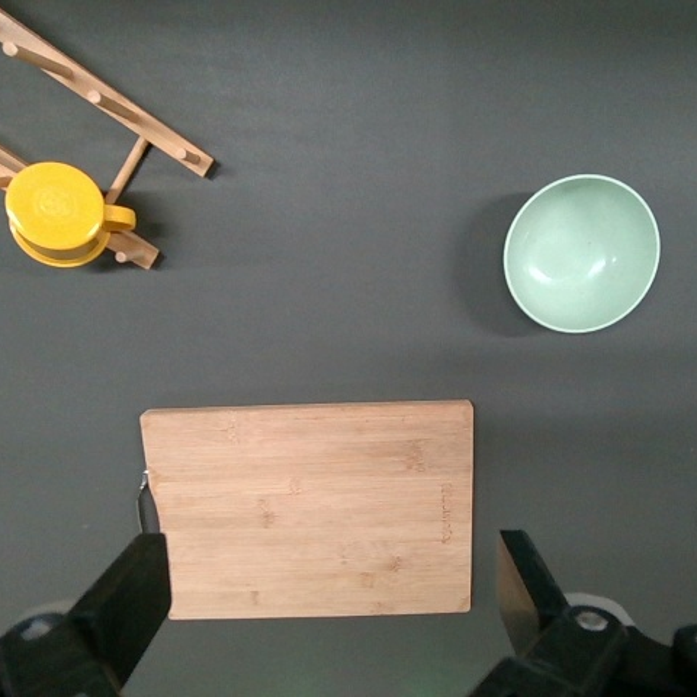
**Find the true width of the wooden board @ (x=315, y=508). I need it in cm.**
32 centimeters

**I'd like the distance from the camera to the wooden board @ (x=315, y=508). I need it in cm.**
58 centimeters

